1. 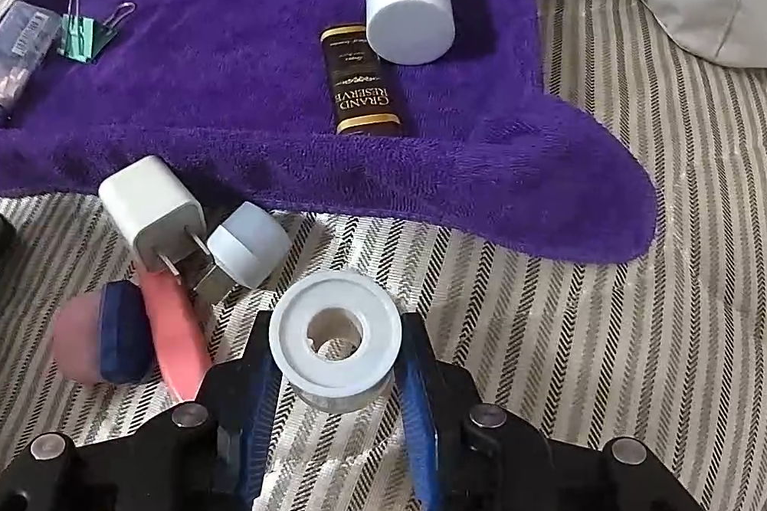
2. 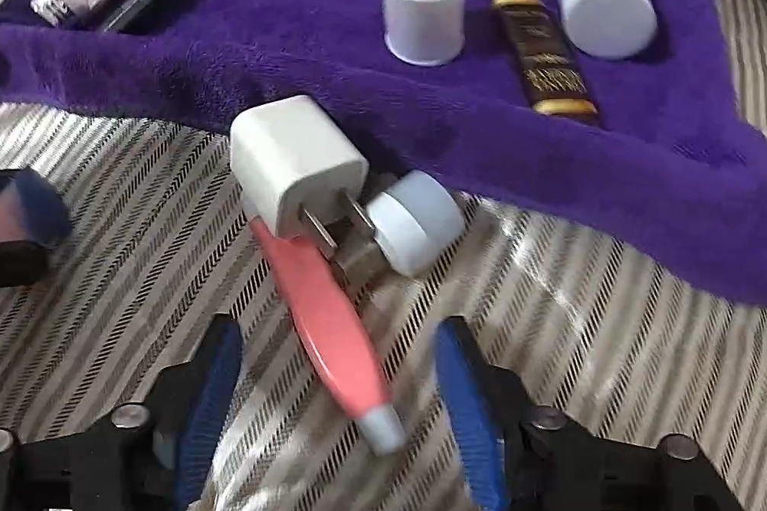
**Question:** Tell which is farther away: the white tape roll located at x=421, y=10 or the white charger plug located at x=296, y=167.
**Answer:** It's the white tape roll.

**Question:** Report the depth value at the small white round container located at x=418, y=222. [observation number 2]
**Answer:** Somewhere near 12.1 cm.

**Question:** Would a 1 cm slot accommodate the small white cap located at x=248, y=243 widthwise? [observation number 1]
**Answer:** Nope.

